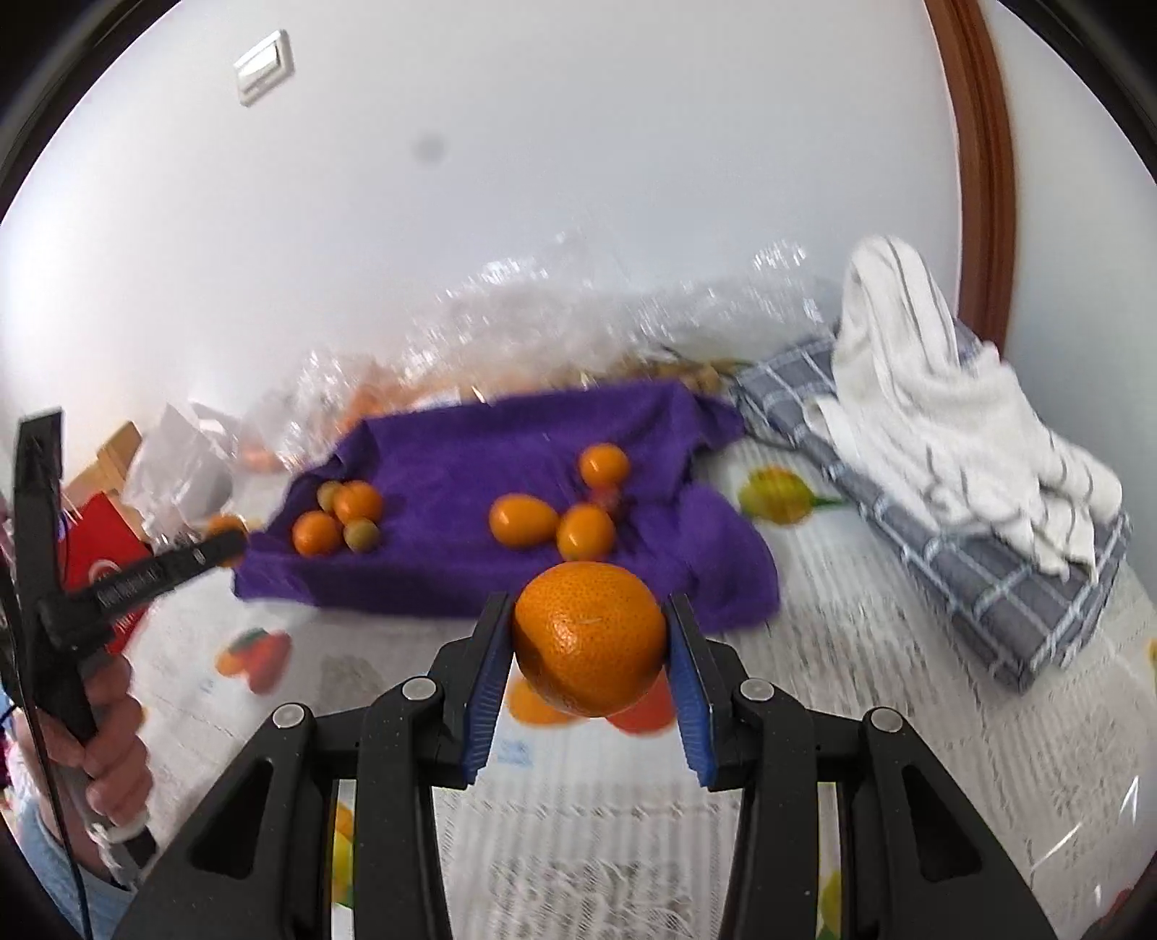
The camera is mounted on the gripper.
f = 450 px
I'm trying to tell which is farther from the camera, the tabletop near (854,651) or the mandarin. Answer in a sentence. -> The tabletop sits farther back.
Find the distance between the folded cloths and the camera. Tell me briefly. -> Maybe 7.2 inches.
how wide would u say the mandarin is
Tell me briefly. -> Looks like 1.4 inches.
